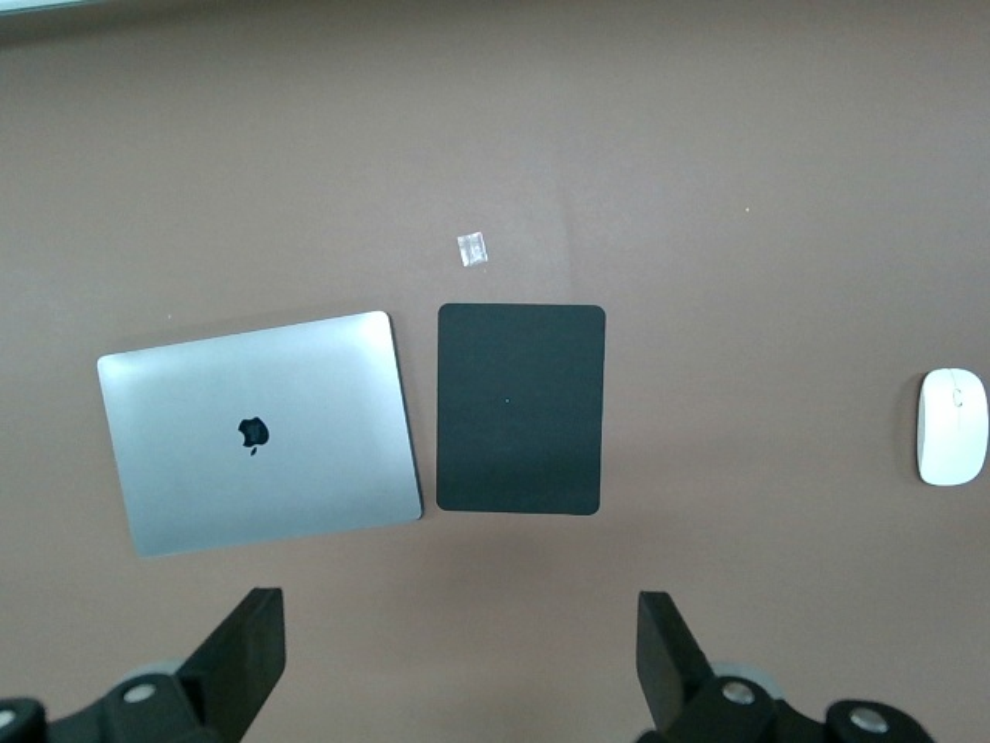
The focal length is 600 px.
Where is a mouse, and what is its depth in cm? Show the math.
Location: (952, 426)
Opposite edges: (952, 369), (952, 485)
Apparent size = 485 - 369 = 116 px
Actual size: about 11.1 cm
Depth = focal length * actual size / apparent size = 600 * 11.1 / 116 = 57.4 cm
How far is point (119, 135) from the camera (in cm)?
58.8
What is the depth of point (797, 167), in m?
0.56
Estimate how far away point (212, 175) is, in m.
0.59
